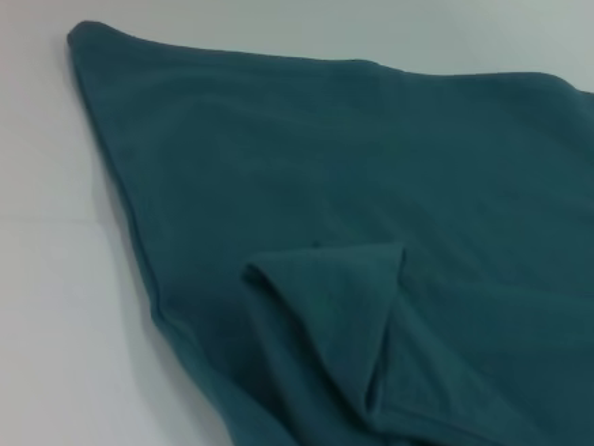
Looking through the camera, pixel (371, 40) is about 22.7 inches away.
Pixel (84, 431) sits 9.6 inches from the camera.
The distance between the lens and the shirt @ (432, 317) is 13.0 inches.
